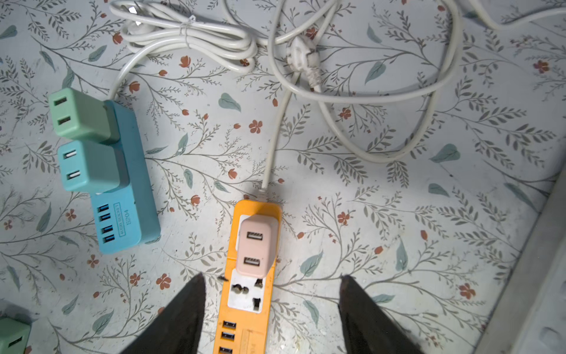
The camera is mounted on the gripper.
Assuming camera axes x right, y down, z forward, what's the position vector of the orange power strip with respect to the gripper fingertips, in inches?
Answer:
(-1.1, 3.4, 3.7)
Position of the green plug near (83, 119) w.r.t. the fingertips, camera axes x right, y down, z forward, in inches.
Answer:
(-6.8, -3.8, 3.5)
